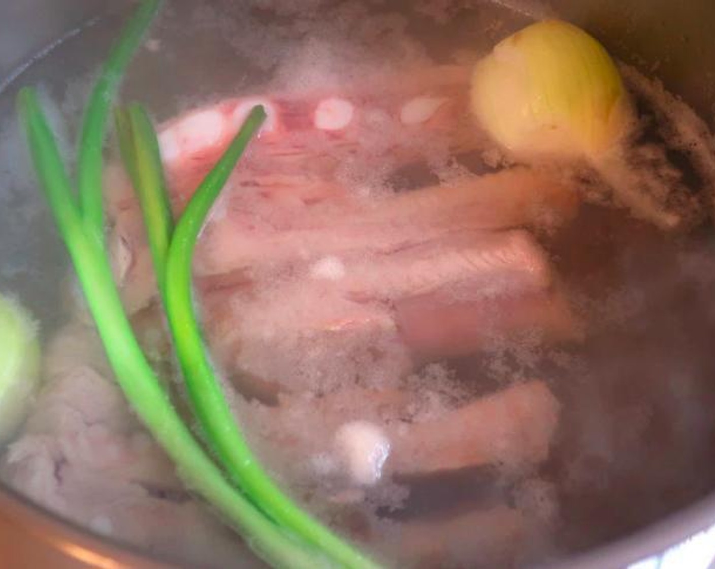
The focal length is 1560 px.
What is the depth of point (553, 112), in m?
0.67
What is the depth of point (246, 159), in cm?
66.7
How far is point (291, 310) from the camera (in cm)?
60.9
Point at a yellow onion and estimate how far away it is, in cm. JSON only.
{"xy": [551, 93], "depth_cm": 66.4}
